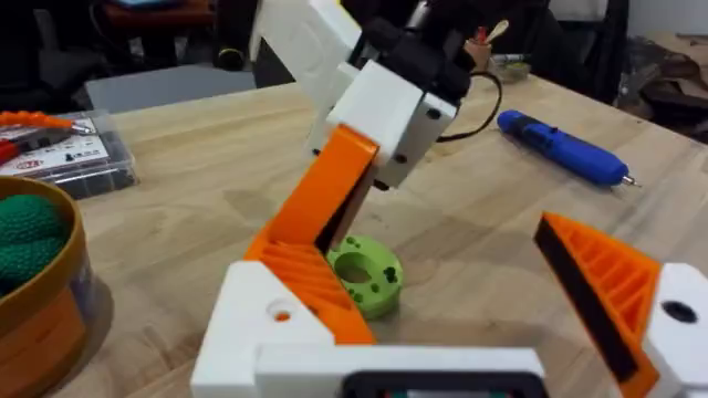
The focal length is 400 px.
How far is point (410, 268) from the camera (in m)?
0.40
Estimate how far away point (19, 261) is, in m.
0.24
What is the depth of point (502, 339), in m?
0.35
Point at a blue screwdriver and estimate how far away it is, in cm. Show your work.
Location: (586, 159)
Opposite edges: (561, 164), (574, 137)
Size in pixels = √((574 − 561)² + (164 − 137)²) = 30 px
Real size ≈ 4.3 cm
Depth = focal length × real size ÷ size in pixels = 400 × 4.3 ÷ 30 = 57.3 cm
